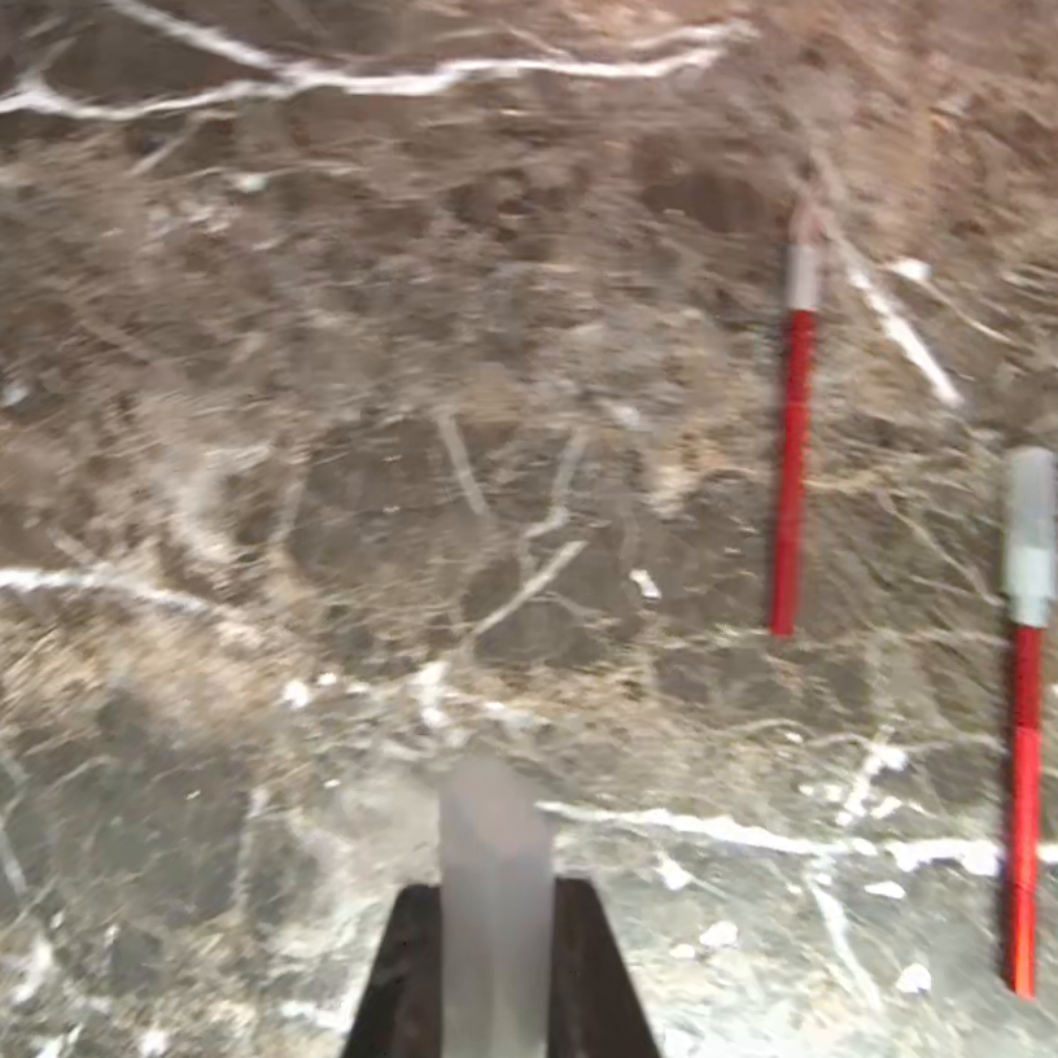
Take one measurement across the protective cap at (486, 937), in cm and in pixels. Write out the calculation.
Actual size: about 1.0 cm
Edge pixels: (442, 938), (551, 936)
Size in the image = sqrt((551 - 442)^2 + (938 - 936)^2) = 109 px
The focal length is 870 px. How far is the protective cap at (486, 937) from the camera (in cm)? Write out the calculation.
Depth = focal length * actual size / size in the image = 870 * 1.0 / 109 = 8.0 cm
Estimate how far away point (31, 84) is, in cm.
32.0
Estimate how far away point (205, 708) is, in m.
0.280
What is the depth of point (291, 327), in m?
0.296
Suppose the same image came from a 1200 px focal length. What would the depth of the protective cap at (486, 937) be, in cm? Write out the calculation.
Depth = focal length * actual size / size in the image = 1200 * 1.0 / 109 = 11.0 cm
